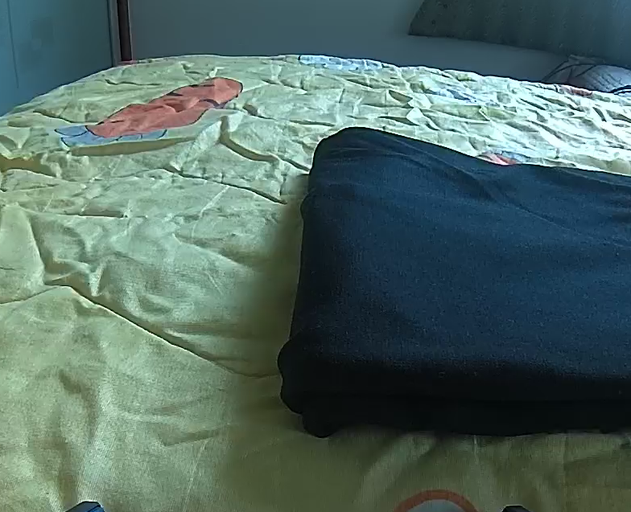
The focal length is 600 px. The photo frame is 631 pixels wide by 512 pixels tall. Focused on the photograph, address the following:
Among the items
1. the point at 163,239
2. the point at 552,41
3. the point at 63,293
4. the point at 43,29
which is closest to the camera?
the point at 63,293

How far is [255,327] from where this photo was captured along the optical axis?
0.22m

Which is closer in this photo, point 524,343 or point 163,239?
point 524,343

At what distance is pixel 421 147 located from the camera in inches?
12.59

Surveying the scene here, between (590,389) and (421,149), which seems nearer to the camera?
(590,389)

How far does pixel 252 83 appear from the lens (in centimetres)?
59.4

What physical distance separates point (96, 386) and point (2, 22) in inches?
43.00

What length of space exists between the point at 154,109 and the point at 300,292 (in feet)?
1.18

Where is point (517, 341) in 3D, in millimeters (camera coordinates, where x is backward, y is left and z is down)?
(-165, -58, 23)

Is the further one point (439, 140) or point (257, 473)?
point (439, 140)

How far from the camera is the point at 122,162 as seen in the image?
1.229ft

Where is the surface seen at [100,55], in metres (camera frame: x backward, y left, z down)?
(-1.408, 0.537, -0.531)

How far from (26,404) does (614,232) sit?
25.4 centimetres

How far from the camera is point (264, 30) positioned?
4.793 feet

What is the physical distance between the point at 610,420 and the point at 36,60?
127.0 cm

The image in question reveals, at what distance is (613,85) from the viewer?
1.07 metres

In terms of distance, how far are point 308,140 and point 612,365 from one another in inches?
11.78

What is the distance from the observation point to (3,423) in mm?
166

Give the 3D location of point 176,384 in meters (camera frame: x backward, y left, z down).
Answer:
(-0.188, 0.045, 0.041)

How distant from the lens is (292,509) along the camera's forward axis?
0.14 m

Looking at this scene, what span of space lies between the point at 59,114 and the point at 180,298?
0.34 meters

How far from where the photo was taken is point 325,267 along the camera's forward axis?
0.20 m

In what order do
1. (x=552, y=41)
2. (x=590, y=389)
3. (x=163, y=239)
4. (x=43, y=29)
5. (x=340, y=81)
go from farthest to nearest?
(x=552, y=41) → (x=43, y=29) → (x=340, y=81) → (x=163, y=239) → (x=590, y=389)
